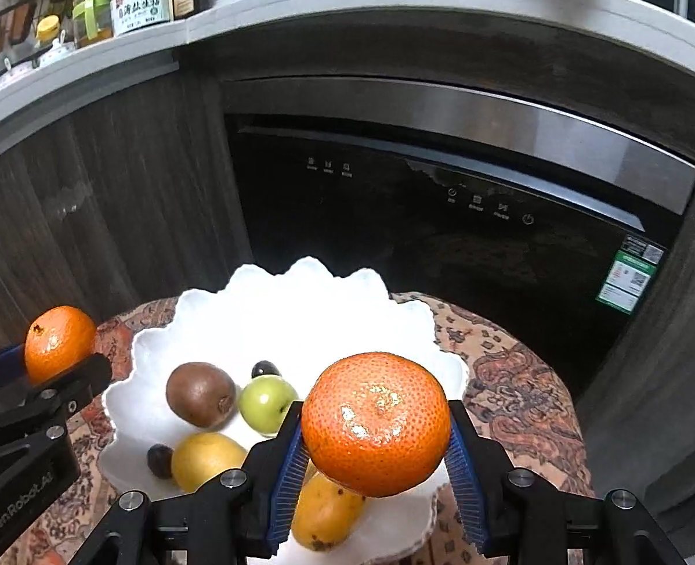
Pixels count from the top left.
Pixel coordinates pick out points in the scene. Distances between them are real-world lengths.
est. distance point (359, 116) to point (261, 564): 42.0 cm.
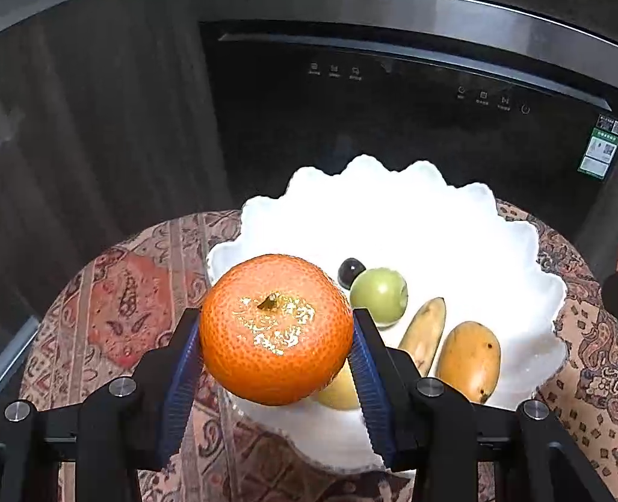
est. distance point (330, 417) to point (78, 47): 45.6 cm.
